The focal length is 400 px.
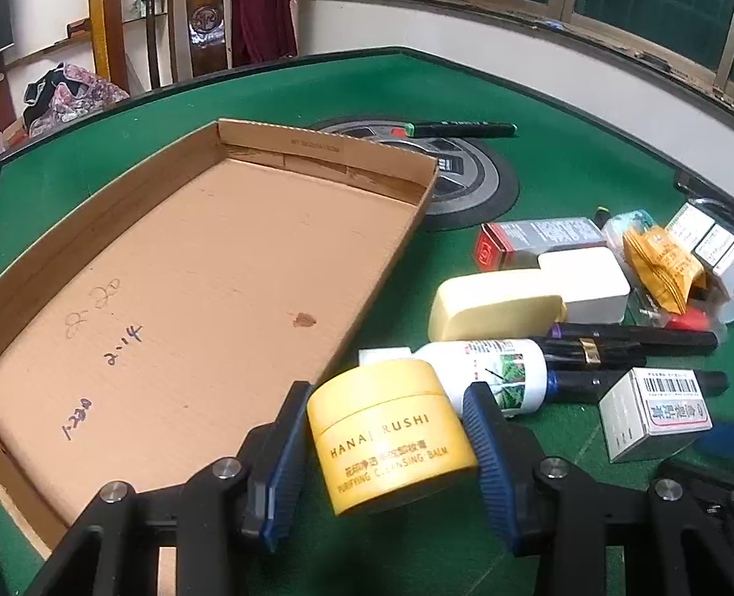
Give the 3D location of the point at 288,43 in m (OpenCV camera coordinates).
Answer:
(-0.272, -0.837, 1.098)

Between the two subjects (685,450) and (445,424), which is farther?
(685,450)

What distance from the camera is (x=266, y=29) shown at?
1.018 m

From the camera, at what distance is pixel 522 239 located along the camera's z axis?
0.228 metres

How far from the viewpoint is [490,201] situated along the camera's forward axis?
1.011 feet

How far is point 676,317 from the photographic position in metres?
0.204

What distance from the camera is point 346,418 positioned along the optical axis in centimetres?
9.7

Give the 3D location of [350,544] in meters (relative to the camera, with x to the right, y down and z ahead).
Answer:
(-0.007, 0.094, 0.131)

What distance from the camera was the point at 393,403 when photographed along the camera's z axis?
97mm

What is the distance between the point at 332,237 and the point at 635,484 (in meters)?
0.227

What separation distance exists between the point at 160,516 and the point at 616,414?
7.26 inches

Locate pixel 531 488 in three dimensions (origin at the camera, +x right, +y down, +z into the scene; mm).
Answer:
(33, 39, 70)

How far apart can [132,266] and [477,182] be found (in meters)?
0.284

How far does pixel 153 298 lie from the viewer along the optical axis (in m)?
0.207

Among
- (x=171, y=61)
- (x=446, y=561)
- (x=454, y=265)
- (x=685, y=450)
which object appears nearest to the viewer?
(x=446, y=561)

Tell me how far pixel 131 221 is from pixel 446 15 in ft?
5.115

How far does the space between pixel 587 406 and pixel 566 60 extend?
4.397 feet

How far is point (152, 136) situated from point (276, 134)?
8.04 inches

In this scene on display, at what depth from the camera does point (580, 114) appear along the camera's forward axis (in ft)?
1.763

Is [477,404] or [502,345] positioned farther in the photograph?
[502,345]

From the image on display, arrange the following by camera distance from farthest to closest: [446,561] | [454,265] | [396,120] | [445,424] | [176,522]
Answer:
[396,120] > [454,265] > [446,561] > [445,424] > [176,522]

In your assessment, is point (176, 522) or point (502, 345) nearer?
point (176, 522)

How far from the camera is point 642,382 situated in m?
0.145
